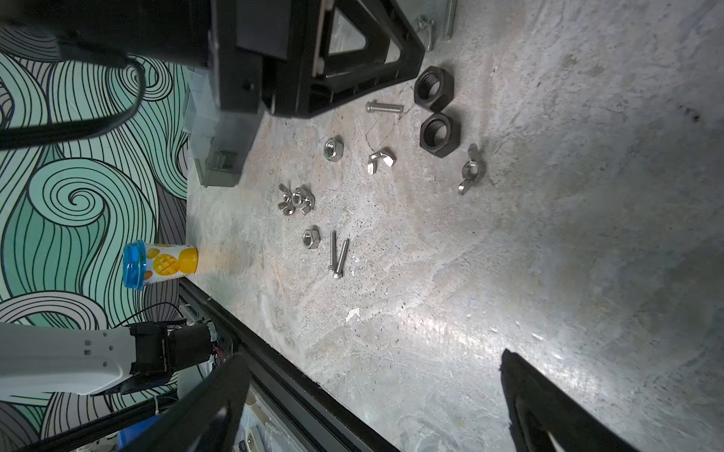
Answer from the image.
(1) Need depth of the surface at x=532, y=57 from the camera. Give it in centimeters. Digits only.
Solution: 13.9
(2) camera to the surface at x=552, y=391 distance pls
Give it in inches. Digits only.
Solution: 2.9
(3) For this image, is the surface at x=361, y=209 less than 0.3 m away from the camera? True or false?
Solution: True.
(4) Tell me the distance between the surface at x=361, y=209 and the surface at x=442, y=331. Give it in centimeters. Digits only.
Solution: 11.2
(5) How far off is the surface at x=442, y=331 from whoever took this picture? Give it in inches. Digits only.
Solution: 6.8
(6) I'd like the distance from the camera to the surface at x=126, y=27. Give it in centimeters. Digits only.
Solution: 8.7
